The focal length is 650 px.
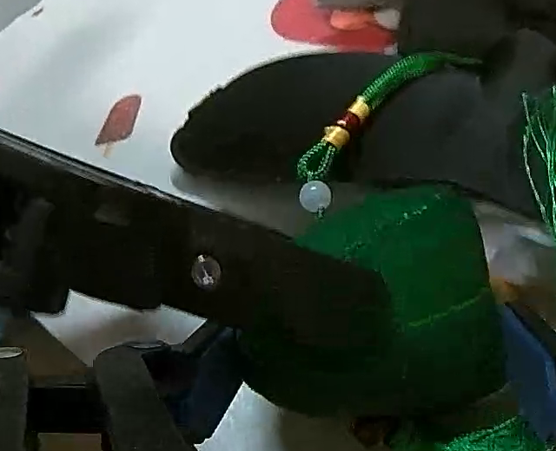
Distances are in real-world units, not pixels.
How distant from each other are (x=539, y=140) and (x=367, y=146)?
0.165ft

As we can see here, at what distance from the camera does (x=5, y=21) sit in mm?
1214

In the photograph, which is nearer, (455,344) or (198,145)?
(455,344)

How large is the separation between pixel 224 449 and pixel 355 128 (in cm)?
10.3

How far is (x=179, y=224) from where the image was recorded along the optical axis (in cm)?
10.2

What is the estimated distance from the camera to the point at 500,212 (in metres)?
0.159

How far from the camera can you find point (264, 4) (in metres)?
0.350

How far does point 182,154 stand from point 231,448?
4.10 inches

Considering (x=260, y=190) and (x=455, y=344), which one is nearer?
(x=455, y=344)

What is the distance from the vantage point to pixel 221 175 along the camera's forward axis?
0.226 meters

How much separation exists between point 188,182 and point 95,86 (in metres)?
0.134

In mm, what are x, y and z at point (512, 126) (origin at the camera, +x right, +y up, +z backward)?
(63, 27, -168)

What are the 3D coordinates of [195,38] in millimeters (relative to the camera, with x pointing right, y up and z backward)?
(-48, 103, -351)

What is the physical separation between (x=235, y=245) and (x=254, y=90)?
126mm

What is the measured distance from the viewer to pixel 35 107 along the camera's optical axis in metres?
0.367

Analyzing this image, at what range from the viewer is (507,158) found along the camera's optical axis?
162 mm

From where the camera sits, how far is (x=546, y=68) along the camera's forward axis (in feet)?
0.645

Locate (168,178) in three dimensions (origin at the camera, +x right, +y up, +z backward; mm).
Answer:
(-47, 20, -276)

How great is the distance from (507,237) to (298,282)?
7.4cm

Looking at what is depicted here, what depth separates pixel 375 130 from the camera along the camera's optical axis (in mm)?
188
